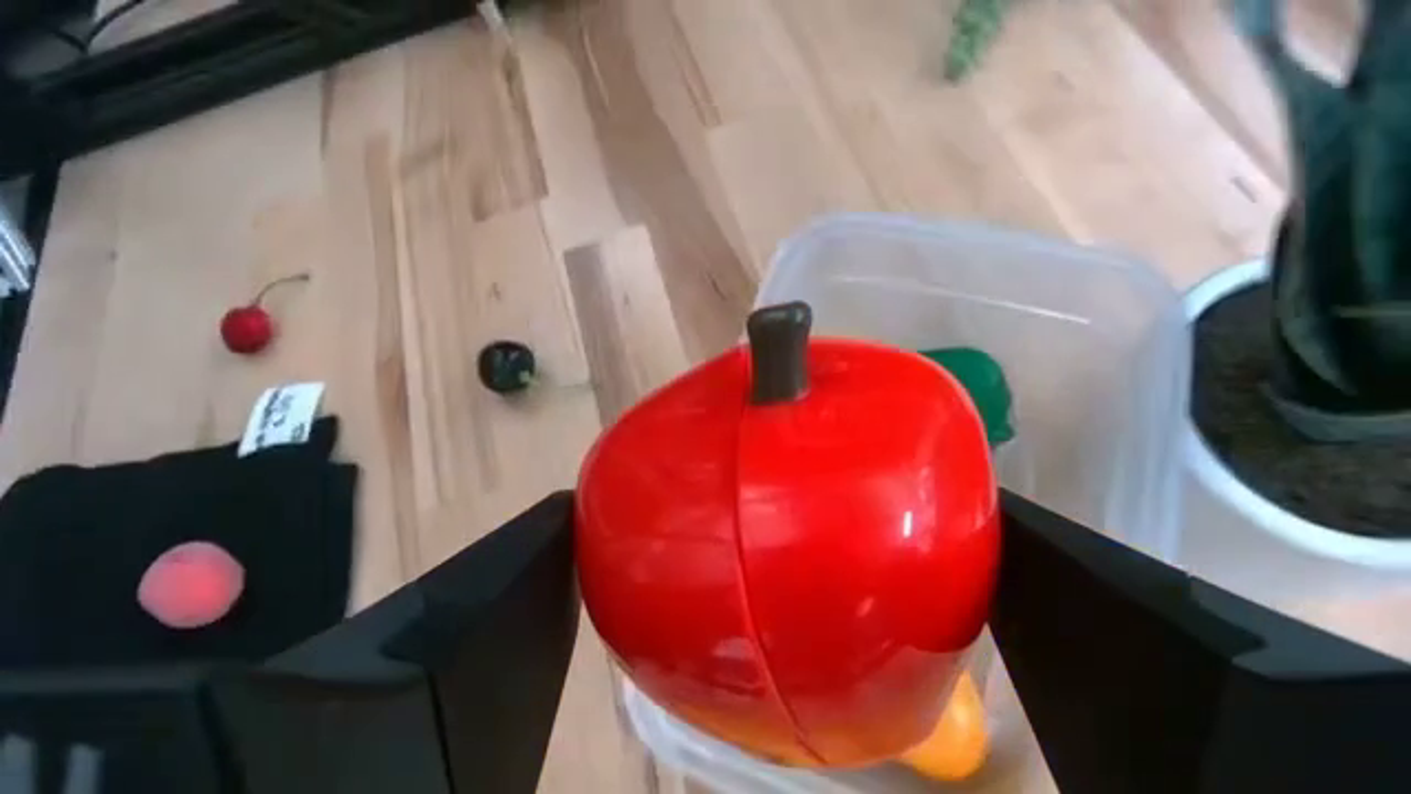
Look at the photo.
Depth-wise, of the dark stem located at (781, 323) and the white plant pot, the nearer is the dark stem.
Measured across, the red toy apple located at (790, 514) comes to 5.4 centimetres.
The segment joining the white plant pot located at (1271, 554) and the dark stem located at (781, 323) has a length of 18.7 centimetres.
